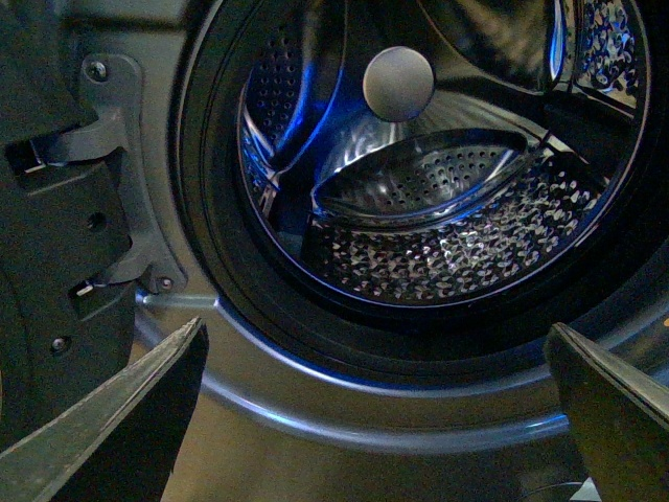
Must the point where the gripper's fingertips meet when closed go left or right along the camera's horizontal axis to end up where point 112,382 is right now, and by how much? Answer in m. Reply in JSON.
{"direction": "left", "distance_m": 0.050}

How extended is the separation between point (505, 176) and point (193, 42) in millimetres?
613

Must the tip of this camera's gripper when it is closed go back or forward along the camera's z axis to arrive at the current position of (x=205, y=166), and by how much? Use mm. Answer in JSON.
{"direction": "forward", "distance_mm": 154}

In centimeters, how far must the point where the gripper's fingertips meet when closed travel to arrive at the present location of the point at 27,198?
18.3

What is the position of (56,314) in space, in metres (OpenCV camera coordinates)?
(-0.148, 0.030, 0.221)

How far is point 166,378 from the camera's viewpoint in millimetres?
79

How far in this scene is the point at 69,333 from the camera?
0.230m

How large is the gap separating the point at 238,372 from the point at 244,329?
0.050 metres

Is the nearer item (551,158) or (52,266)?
(52,266)

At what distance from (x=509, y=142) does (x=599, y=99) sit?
0.533ft

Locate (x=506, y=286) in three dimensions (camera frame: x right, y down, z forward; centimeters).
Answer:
(17.5, 2.9, 42.2)

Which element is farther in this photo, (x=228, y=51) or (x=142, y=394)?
(x=228, y=51)

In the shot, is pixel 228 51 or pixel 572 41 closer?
pixel 228 51

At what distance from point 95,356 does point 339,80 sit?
21.89 inches

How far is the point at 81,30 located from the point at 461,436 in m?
0.416

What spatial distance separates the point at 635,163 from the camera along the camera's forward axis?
1.075 feet

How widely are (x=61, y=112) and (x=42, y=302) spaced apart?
0.095 m

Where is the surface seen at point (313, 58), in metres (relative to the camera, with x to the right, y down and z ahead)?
(-0.032, -0.304, 0.634)

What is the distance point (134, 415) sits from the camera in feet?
0.229

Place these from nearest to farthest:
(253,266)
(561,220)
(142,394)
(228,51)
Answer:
1. (142,394)
2. (228,51)
3. (253,266)
4. (561,220)

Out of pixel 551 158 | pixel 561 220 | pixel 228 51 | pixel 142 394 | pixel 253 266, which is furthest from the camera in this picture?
pixel 551 158

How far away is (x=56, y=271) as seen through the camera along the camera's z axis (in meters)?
0.214

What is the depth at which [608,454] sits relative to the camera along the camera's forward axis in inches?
3.10

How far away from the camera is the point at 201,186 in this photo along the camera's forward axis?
0.260 meters

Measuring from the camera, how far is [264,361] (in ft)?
1.140

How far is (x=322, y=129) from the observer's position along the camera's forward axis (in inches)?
27.96

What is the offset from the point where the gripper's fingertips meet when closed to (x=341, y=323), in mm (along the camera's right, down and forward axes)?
(-4, 42, 277)
